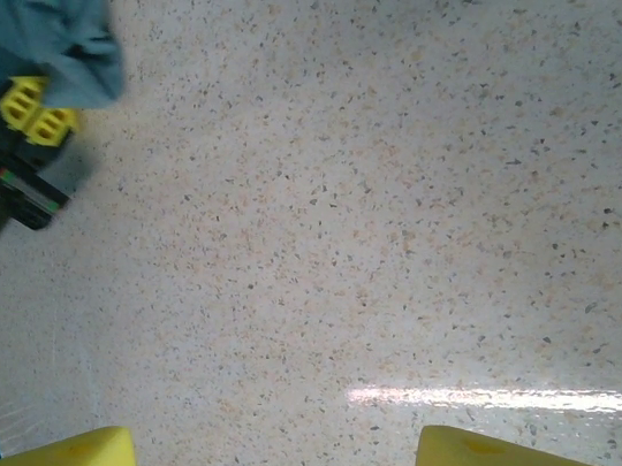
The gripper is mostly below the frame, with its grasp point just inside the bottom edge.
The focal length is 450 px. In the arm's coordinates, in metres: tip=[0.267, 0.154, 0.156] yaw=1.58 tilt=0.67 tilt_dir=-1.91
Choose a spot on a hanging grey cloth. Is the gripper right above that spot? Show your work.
Hanging grey cloth: pixel (25, 41)
Going straight down, the gripper lands at: (464, 293)
Error right in the image ~ -0.294 m
Error up in the image ~ 0.145 m
Image right, in the arm's axes = (cos(yaw), sin(yaw)) = (cos(1.58), sin(1.58)) = (-0.009, 1.000)
Image up, in the arm's axes = (-sin(yaw), cos(yaw)) = (-1.000, -0.009)
Move = error right * image right + error up * image up = -0.294 * (-0.009, 1.000) + 0.145 * (-1.000, -0.009) = (-0.142, -0.295) m
Goal = tip + move = (0.267, 0.154) + (-0.142, -0.295) = (0.125, -0.141) m
Length of the move = sqrt((-0.142)**2 + (-0.295)**2) = 0.327 m
Lined up (within 0.02 m)? 0.327 >= 0.02, so no
